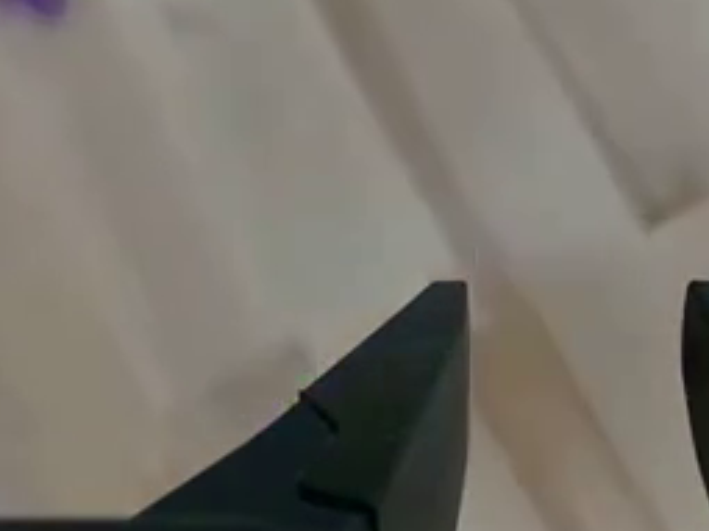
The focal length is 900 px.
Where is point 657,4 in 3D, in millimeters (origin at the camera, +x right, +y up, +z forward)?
(72, 62, 201)

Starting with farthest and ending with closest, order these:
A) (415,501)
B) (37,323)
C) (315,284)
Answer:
(37,323)
(315,284)
(415,501)

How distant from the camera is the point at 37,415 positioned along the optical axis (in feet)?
0.831

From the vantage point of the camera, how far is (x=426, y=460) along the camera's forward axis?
7.5cm

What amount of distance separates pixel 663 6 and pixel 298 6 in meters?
0.091

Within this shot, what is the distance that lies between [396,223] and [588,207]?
0.154 ft

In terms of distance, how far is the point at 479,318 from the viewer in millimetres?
217

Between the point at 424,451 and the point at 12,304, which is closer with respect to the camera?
the point at 424,451

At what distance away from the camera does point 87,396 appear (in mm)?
249

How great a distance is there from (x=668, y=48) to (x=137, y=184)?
138 millimetres

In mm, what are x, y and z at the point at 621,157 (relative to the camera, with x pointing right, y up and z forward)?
(63, 26, 205)

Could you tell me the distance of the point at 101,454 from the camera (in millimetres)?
248

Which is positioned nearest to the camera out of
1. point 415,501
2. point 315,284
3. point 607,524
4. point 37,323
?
point 415,501

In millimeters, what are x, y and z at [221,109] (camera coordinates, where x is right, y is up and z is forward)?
(-33, 40, 236)

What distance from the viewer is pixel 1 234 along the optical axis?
0.256 metres

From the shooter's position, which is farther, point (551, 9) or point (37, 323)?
point (37, 323)

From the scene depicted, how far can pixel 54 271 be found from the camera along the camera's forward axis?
9.90 inches

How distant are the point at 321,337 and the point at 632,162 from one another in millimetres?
87

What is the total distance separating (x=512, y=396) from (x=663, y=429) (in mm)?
36

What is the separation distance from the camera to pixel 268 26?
0.761ft

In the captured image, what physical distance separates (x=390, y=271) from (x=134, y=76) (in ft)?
0.279

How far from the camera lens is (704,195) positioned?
0.654ft

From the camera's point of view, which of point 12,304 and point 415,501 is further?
point 12,304
